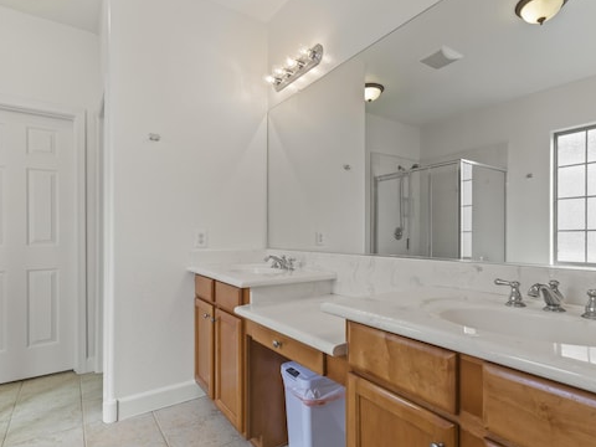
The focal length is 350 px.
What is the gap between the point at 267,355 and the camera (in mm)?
1745

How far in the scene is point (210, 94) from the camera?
253cm

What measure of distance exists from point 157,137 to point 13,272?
61.5 inches

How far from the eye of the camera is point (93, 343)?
2.92 m

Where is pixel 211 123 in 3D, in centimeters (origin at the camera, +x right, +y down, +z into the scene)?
(-58, -68, 253)

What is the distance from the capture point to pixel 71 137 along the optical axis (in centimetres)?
297

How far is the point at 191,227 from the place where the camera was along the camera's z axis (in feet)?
7.97

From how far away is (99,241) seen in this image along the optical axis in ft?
9.59

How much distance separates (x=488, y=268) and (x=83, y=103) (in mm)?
3128

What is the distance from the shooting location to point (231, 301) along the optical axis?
181 centimetres

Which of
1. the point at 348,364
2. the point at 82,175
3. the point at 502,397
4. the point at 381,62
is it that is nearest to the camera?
the point at 502,397

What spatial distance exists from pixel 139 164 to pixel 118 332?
1.01 metres

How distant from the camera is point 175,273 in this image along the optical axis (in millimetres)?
2355

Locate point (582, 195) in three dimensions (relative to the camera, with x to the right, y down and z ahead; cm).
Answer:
(89, -9, 103)

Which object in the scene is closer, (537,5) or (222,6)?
(537,5)

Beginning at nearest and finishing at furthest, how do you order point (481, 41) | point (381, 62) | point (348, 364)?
1. point (348, 364)
2. point (481, 41)
3. point (381, 62)

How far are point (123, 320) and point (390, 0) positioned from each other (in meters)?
2.27

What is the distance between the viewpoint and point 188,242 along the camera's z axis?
2.41m

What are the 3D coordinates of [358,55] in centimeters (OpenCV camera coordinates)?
(33, -89, 189)

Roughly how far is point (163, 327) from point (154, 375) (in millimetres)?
298

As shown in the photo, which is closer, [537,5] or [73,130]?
[537,5]

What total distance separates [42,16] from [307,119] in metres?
2.17

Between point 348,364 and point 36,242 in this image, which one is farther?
point 36,242
